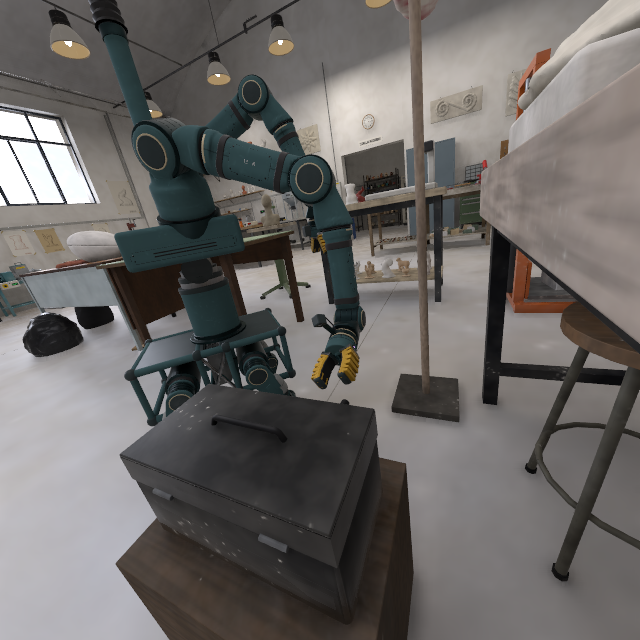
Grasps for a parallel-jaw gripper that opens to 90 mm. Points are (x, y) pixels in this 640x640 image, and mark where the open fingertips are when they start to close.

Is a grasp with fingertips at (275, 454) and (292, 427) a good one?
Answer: No

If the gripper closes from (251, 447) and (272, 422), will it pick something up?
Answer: Yes

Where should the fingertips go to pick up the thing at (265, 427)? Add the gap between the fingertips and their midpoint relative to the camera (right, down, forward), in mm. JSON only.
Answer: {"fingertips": [[232, 442], [255, 418]], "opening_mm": 52, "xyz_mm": [-118, 170, 420]}

